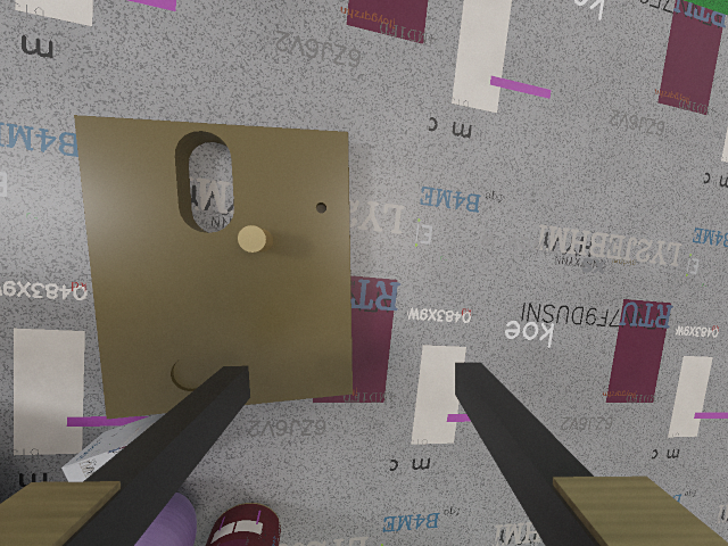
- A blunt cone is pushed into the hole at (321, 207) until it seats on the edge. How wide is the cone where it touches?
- roughly 0.007 m
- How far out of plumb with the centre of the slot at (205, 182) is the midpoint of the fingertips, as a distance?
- roughly 0.143 m
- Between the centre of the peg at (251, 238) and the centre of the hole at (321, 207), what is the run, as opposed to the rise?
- roughly 0.047 m
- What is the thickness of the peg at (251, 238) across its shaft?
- roughly 0.016 m
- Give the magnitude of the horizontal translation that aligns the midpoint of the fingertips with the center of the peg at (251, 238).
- roughly 0.093 m
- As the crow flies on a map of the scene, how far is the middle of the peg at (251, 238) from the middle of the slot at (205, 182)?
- roughly 0.050 m
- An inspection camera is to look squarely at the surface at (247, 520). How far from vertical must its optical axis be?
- roughly 90 degrees
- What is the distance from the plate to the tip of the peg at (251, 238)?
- roughly 0.025 m
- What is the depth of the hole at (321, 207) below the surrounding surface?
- roughly 0.009 m
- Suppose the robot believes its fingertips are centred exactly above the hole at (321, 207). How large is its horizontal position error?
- roughly 0.099 m
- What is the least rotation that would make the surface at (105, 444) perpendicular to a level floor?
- roughly 0 degrees
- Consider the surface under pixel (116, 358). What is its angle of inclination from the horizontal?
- roughly 0 degrees
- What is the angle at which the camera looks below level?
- roughly 79 degrees
